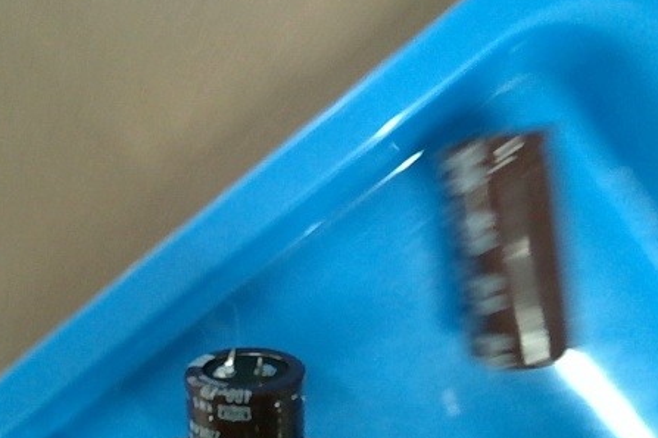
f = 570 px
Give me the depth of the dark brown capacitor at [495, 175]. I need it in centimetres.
~13.9 centimetres
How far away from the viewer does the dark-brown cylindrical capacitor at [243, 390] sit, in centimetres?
~12.5 centimetres
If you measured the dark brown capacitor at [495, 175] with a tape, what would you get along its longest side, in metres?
~0.059 metres
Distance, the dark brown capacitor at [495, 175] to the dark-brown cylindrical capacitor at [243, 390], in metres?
~0.080 metres
